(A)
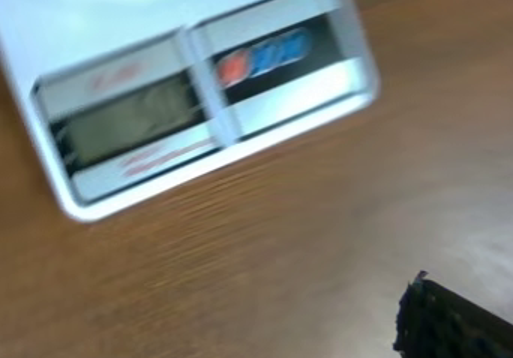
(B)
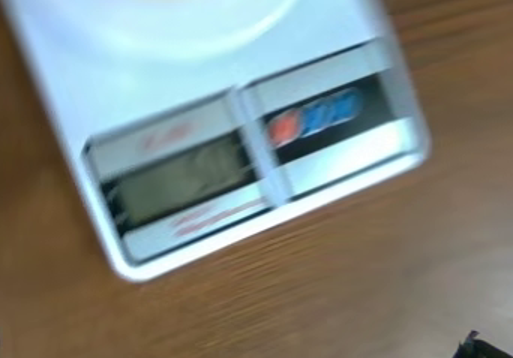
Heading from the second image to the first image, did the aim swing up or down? down
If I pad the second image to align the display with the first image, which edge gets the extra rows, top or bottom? bottom
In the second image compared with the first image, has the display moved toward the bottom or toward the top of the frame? toward the bottom
